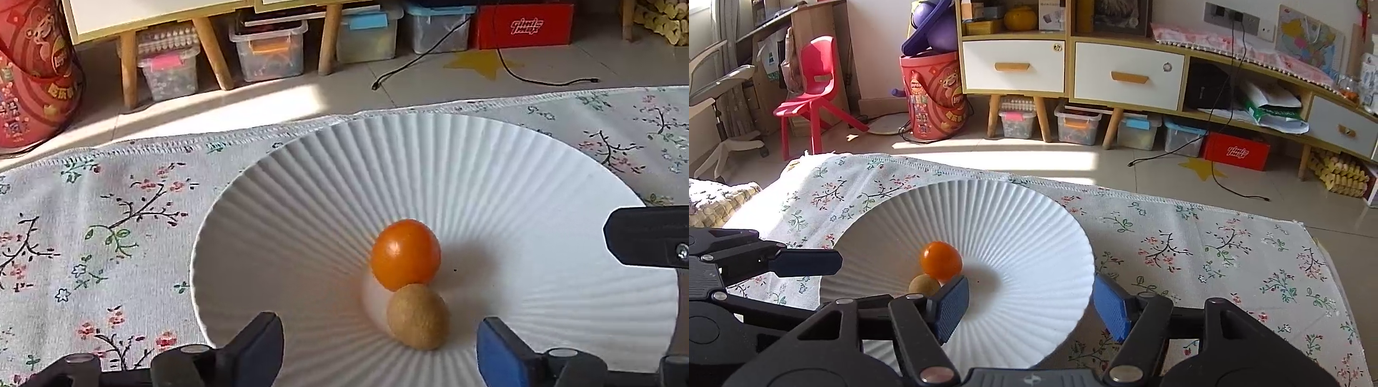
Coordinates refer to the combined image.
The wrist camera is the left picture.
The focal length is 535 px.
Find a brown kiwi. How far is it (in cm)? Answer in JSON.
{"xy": [416, 316], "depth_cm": 21.1}
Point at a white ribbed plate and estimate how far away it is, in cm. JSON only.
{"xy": [538, 173], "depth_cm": 27.9}
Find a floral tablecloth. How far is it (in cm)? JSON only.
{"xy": [38, 259], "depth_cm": 26.1}
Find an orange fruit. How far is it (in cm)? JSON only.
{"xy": [405, 253], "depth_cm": 22.8}
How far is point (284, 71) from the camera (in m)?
1.158
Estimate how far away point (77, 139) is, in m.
1.004
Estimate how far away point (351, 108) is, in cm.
107.0
